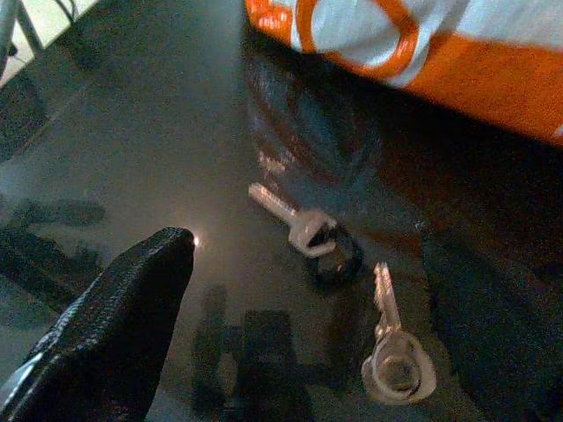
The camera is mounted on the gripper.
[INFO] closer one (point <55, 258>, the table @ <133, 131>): point <55, 258>
